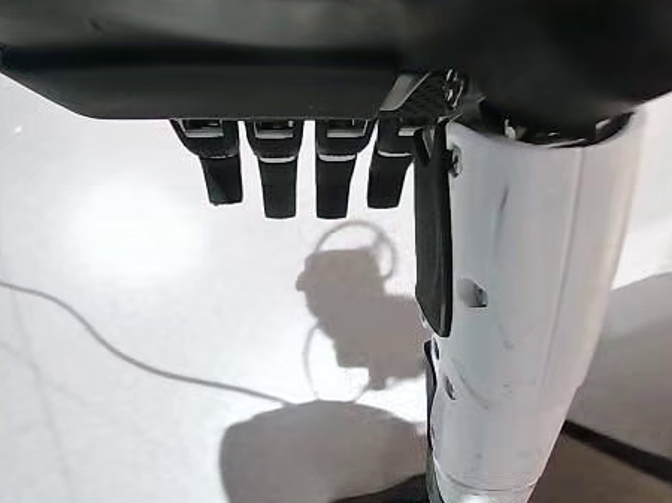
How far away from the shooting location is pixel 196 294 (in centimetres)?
51.9

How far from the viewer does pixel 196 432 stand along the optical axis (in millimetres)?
491

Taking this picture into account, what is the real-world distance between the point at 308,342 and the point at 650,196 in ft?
1.27

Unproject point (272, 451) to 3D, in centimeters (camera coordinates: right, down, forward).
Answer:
(-6.5, 20.2, 48.6)

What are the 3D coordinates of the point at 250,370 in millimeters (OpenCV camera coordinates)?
(-91, 125, 502)

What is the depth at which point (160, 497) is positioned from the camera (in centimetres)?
47.9

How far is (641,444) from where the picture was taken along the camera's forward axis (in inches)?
18.74

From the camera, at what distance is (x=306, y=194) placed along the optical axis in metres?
0.54

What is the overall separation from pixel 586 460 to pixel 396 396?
18.6 cm

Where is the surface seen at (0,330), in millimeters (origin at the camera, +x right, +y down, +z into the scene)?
(-372, 88, 518)

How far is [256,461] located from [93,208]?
13.13 inches

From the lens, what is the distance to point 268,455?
0.48m

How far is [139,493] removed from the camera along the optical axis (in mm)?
480

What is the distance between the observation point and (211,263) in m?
0.53

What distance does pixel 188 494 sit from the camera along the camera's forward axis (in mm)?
479

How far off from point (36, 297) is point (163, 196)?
0.18 meters

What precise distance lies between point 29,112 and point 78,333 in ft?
0.92

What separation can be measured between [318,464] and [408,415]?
102 millimetres
